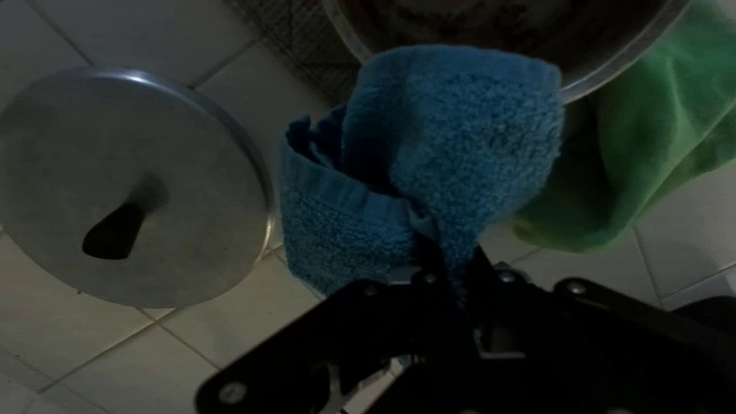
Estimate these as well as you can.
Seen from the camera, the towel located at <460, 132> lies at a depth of 5.0 inches.
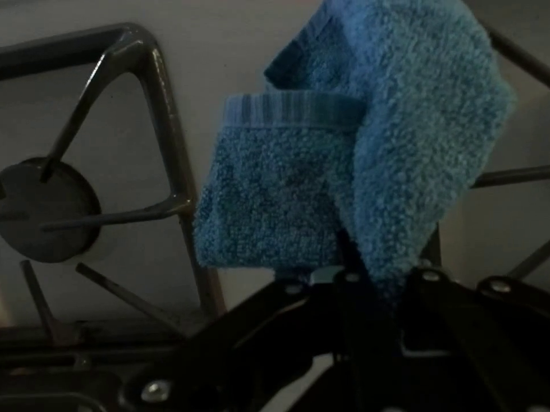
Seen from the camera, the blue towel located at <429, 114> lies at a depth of 4.7 inches.
